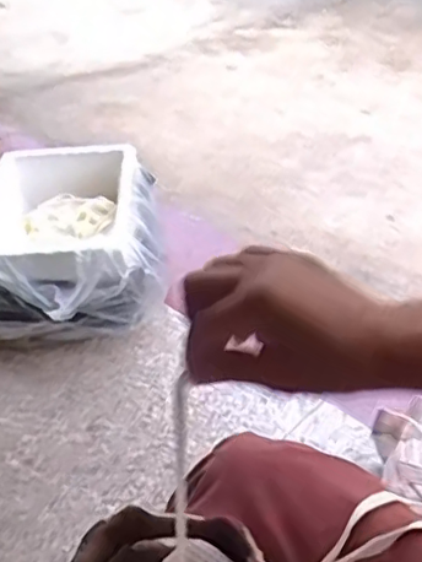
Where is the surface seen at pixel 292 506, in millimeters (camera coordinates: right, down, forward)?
(50, 137, 412)

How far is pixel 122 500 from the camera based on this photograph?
93.2 cm

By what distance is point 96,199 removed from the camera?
1311mm

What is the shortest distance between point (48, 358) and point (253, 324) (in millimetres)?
856

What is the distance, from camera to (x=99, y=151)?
4.585 ft

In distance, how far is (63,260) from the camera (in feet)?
3.71

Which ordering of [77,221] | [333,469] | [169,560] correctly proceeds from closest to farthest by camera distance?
[169,560] → [333,469] → [77,221]

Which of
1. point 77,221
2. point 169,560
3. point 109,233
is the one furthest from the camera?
point 77,221

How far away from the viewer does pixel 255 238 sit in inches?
57.85

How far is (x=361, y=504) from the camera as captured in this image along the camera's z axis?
0.41 m

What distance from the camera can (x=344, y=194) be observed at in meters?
1.66

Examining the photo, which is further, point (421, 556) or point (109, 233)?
point (109, 233)

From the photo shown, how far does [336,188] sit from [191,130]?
19.08 inches

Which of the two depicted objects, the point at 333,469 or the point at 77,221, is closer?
the point at 333,469

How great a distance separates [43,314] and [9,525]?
34.4 cm

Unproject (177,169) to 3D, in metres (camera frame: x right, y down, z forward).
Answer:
(-0.078, -0.260, 1.714)

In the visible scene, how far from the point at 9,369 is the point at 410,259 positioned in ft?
2.64

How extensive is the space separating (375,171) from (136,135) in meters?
0.62

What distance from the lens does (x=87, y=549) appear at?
375mm

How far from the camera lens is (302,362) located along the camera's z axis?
366 mm

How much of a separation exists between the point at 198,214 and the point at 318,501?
1.15m

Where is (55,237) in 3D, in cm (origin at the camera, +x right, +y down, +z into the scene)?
(-26.4, -7.1, 123.4)
